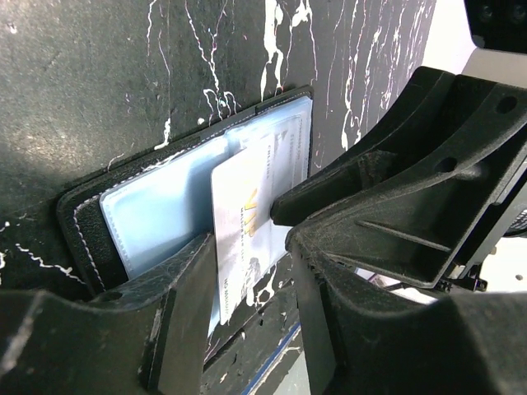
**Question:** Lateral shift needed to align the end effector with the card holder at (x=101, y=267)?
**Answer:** Left 5.0 centimeters.

